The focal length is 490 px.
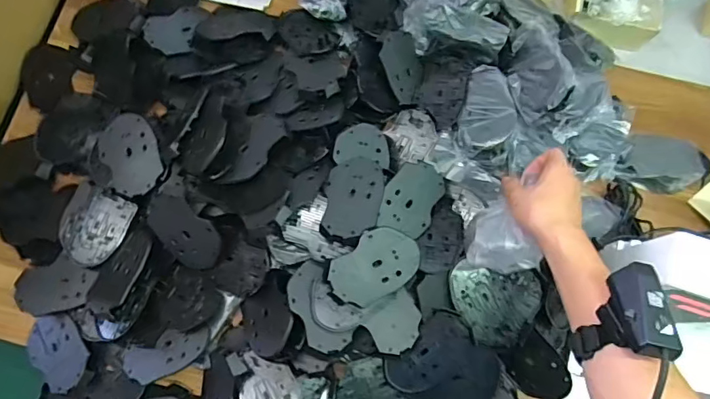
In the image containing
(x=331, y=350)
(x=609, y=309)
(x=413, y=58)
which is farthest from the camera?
(x=413, y=58)

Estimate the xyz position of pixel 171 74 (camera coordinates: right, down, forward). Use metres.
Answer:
(-0.262, -0.179, 0.699)

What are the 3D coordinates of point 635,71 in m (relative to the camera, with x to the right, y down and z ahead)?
(0.467, -0.213, 0.813)

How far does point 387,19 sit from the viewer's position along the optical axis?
0.710 metres

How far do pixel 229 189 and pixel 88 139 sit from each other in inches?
9.25

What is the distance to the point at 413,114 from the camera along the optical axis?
68.0 centimetres

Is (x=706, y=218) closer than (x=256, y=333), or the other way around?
(x=256, y=333)

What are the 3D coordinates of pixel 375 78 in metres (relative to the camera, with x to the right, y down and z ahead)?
(0.028, -0.167, 0.674)

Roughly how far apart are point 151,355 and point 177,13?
1.631ft

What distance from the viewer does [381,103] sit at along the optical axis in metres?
0.665

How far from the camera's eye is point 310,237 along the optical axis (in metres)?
0.603

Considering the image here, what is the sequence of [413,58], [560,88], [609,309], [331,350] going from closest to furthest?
1. [609,309]
2. [331,350]
3. [560,88]
4. [413,58]

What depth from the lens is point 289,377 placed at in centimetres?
59.4

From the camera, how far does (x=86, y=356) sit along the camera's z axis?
0.621 meters

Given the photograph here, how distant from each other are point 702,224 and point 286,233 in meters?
0.566

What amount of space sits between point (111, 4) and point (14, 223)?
0.346 metres

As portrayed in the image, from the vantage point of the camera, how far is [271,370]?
599mm

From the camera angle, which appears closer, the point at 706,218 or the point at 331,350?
the point at 331,350

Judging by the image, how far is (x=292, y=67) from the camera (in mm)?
669

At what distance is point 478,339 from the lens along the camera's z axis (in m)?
0.577

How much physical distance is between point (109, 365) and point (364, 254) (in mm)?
370

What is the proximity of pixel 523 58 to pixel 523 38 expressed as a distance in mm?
28
